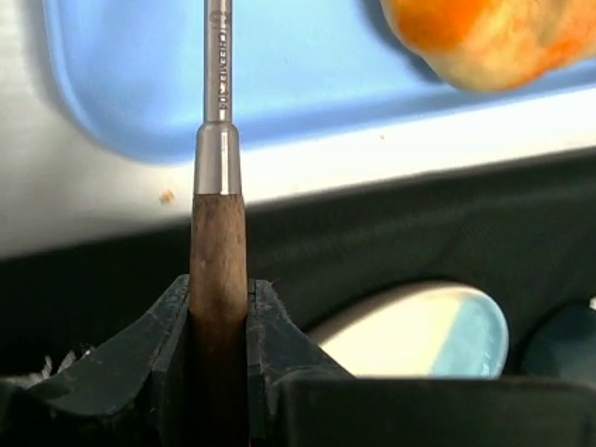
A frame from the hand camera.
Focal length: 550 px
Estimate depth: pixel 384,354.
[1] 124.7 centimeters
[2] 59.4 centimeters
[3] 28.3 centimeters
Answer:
3
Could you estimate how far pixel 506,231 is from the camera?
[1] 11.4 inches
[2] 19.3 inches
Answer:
1
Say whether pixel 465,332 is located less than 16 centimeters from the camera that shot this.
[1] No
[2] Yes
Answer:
1
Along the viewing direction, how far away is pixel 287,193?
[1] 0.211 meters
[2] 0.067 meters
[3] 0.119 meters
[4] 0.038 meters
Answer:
1
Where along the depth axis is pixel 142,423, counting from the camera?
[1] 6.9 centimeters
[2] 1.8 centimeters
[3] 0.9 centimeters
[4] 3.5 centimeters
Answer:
1
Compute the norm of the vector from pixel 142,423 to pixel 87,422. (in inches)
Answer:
1.0 inches
